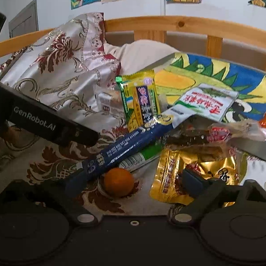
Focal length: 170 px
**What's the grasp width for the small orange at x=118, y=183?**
approximately 35 mm

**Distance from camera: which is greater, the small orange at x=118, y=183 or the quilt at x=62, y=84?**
the quilt

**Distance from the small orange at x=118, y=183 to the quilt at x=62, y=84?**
approximately 267 mm

